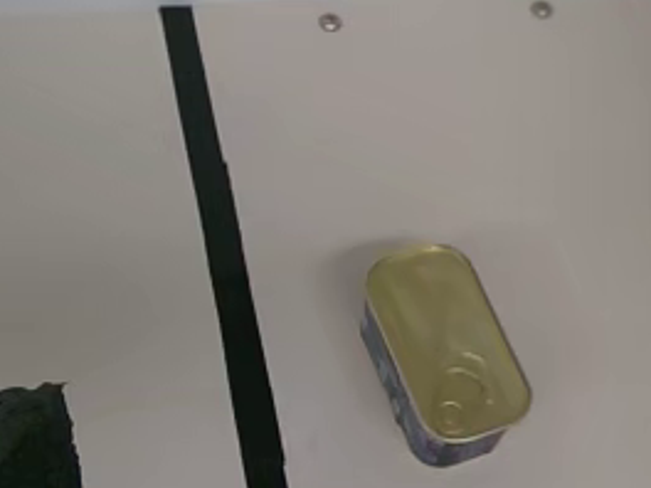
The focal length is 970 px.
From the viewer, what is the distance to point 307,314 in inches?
20.05

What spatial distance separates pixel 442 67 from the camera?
602 millimetres

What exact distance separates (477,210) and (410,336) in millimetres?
123

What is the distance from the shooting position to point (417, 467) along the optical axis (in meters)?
0.468

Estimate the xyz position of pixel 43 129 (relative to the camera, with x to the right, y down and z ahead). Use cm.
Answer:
(-14.9, -6.0, 55.8)

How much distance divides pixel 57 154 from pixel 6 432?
0.462 metres

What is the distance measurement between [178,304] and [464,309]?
5.78 inches

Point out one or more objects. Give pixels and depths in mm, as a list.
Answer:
- tin (450, 348): 452 mm

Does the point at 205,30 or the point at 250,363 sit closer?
the point at 250,363

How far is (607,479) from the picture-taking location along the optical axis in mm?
470

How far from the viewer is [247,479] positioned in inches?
18.14

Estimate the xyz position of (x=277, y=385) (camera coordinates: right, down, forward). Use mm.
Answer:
(-23, 71, 487)

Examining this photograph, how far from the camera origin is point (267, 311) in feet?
1.669

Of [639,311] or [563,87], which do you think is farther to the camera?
[563,87]

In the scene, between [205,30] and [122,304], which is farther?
[205,30]

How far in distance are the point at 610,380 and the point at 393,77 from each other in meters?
0.225

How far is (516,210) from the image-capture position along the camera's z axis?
0.552 metres

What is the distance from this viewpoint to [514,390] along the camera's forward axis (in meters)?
0.442
